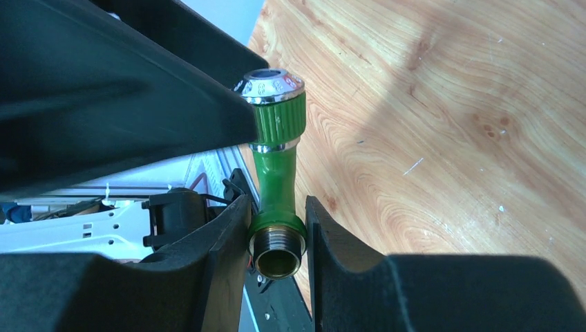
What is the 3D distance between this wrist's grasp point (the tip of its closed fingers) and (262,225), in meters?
0.023

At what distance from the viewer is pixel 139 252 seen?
0.352m

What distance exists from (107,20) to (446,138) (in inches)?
8.92

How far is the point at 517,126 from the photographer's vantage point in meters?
0.190

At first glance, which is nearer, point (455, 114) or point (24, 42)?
point (24, 42)

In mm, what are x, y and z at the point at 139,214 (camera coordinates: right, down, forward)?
(-186, 61, 364)

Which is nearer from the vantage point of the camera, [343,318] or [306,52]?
[343,318]

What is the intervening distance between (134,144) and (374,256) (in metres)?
0.079

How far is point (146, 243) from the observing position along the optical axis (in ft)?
1.143

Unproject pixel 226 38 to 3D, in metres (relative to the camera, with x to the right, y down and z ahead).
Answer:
(-0.036, -0.071, 0.167)

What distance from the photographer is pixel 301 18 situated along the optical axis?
395 mm

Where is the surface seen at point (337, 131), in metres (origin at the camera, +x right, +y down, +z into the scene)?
(0.052, -0.036, 0.326)

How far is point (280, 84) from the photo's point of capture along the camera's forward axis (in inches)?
5.42

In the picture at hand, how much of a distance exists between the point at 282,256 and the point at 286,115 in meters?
0.064

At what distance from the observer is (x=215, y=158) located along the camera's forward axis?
1.969 ft

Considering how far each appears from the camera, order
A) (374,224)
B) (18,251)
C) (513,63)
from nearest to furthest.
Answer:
1. (513,63)
2. (374,224)
3. (18,251)

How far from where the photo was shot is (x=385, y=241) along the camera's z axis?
267mm

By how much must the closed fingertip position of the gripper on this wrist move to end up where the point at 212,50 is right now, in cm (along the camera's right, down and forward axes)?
(-3.9, -8.5, 2.0)

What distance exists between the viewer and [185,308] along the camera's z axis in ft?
0.200

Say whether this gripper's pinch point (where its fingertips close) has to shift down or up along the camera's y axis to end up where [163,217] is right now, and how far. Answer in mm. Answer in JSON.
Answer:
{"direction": "down", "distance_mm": 47}

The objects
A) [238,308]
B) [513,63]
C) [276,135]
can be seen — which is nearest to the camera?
[238,308]

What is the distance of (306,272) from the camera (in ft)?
1.159

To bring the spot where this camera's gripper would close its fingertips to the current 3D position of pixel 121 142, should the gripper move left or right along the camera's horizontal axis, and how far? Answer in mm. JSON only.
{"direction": "left", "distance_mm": 47}

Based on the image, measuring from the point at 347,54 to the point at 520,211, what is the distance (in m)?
0.217

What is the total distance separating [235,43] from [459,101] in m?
0.168

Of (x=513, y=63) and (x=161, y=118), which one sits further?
(x=513, y=63)

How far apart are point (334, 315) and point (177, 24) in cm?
16.4
